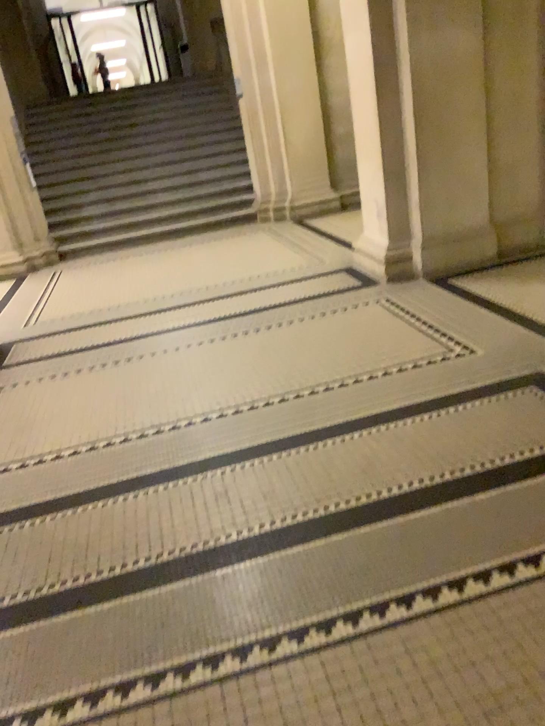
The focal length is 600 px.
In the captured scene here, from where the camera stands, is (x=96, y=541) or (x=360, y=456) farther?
(x=360, y=456)

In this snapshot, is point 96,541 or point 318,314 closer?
point 96,541

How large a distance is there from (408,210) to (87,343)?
2.59 metres

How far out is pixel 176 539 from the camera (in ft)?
7.12

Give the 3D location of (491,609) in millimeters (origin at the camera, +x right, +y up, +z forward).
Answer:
(602, -698, 1653)

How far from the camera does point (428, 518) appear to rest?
2.05m

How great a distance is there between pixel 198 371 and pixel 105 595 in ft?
6.04

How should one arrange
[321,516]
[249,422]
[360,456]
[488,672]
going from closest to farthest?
[488,672], [321,516], [360,456], [249,422]

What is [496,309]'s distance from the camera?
12.7ft

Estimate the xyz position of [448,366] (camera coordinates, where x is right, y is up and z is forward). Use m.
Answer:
(0.94, -0.06, 3.19)

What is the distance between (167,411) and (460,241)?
264 centimetres

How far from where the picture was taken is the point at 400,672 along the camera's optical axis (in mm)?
1519

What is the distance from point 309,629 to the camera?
1.69 metres

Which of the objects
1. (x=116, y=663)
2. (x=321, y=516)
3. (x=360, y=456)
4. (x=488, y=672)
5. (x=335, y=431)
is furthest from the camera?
(x=335, y=431)

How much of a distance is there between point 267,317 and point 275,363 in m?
0.93

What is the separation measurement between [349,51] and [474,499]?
3.42 m

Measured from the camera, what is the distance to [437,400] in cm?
284

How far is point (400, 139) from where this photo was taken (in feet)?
14.1

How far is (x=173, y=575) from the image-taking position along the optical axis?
1988 mm

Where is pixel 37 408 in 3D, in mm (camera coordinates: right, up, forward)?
(-1364, -311, 3516)

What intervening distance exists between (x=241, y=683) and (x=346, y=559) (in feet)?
1.74

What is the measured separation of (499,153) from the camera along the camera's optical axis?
4461 mm
